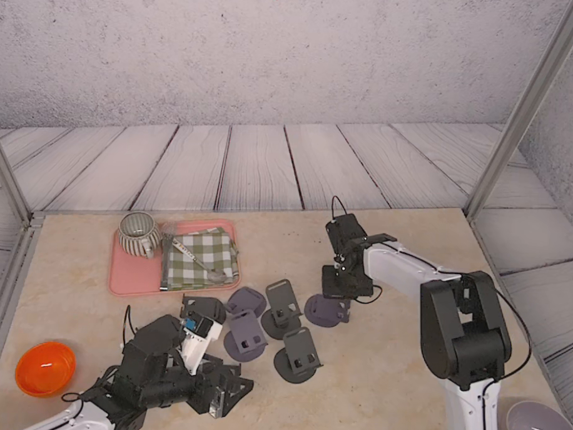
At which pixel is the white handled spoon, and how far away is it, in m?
(219, 276), 1.078 m
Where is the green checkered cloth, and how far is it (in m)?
(214, 248), 1.144 m
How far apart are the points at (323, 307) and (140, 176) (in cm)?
55.2
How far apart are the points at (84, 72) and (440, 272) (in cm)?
78.6
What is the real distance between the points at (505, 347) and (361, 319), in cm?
42.8
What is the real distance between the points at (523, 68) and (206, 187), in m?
0.739
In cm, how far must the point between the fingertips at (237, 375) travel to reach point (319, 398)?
20.1
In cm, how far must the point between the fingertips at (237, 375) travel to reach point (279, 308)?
20.3
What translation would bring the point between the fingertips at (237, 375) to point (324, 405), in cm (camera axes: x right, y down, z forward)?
17.0, 8.1, 8.5
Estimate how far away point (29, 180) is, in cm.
119.8
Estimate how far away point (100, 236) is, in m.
1.190
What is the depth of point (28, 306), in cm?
105.8
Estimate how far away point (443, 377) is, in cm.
60.5
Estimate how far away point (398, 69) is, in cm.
98.3
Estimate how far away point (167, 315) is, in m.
1.014
